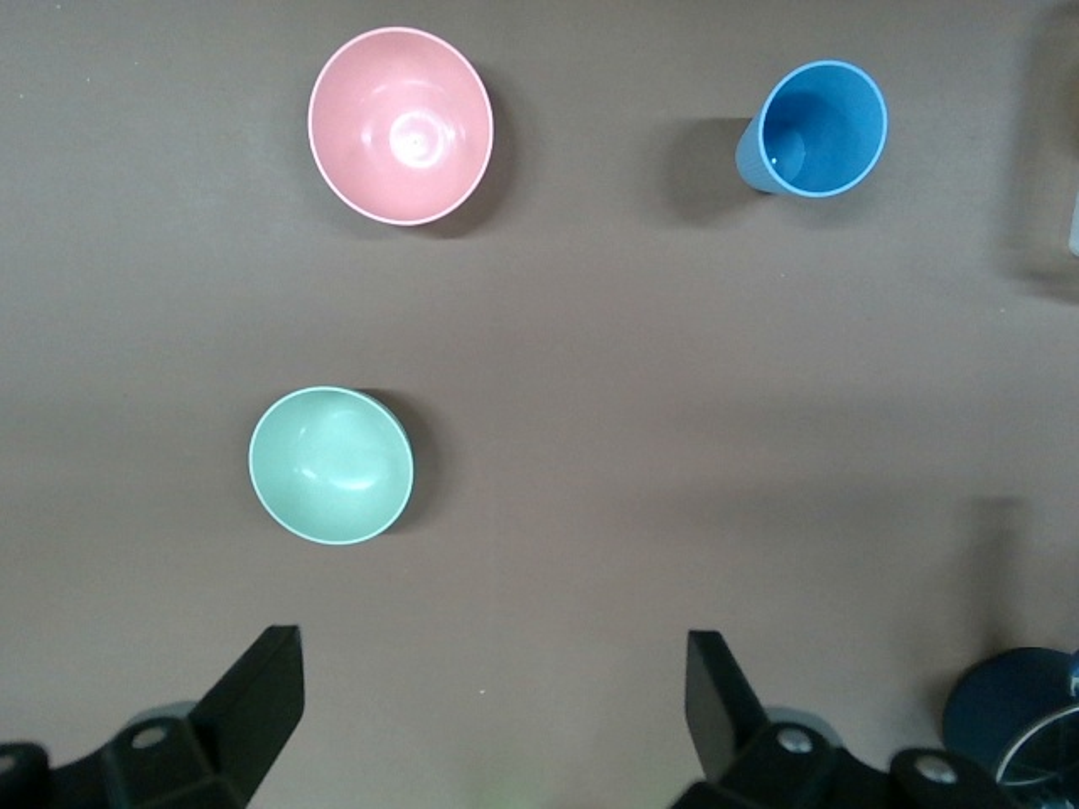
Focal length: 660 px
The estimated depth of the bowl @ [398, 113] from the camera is 51 centimeters.
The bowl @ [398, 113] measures 14 centimeters across.
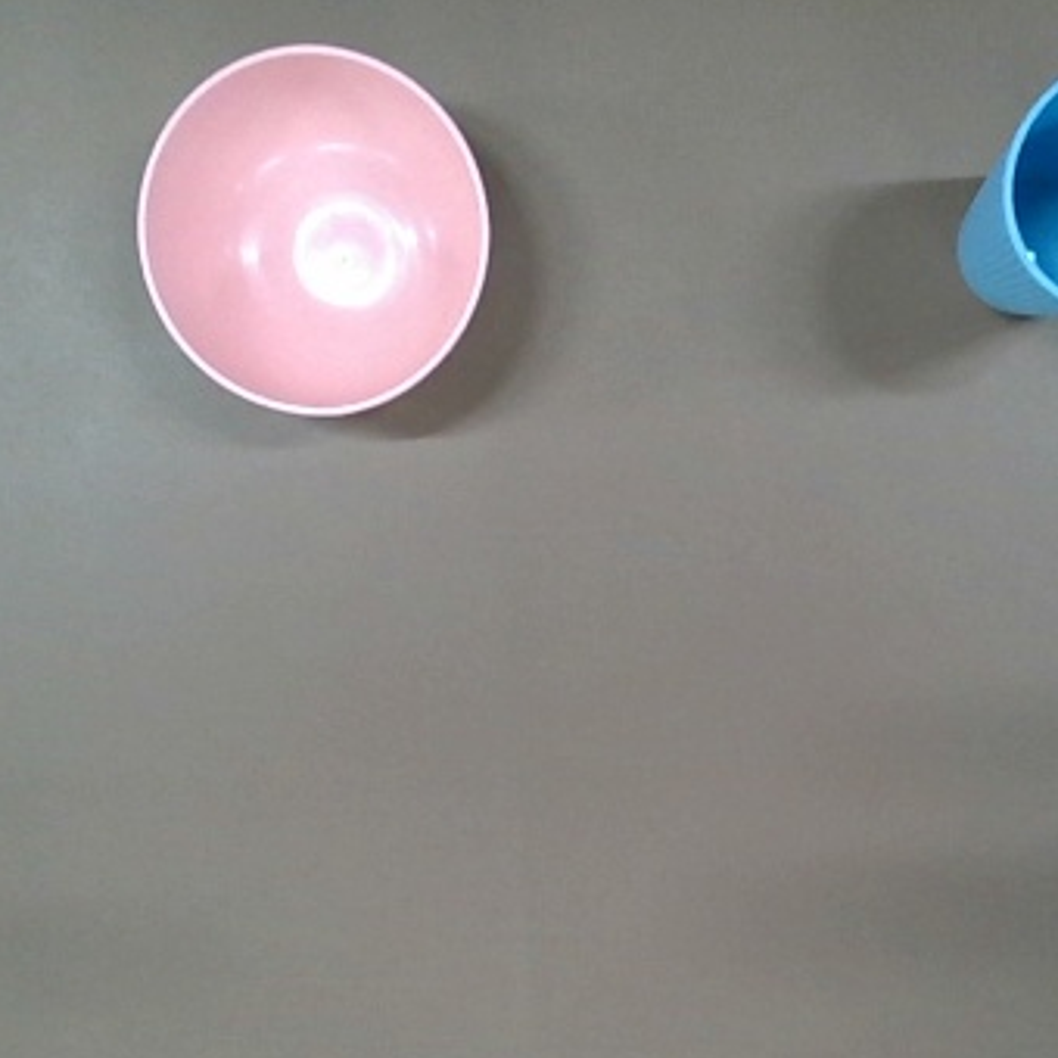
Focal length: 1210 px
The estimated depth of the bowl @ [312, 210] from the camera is 50 centimeters.
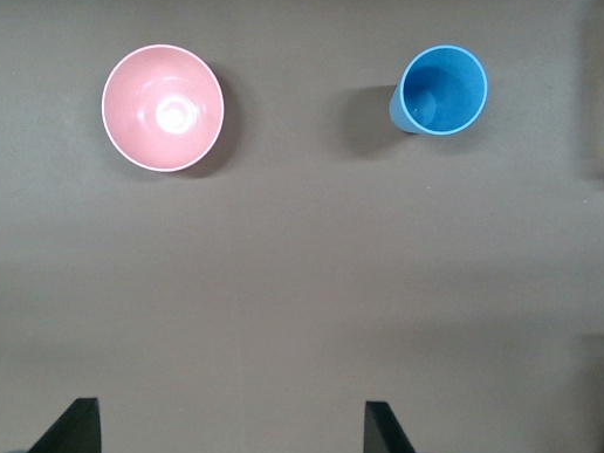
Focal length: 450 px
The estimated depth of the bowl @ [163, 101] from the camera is 54 centimeters.
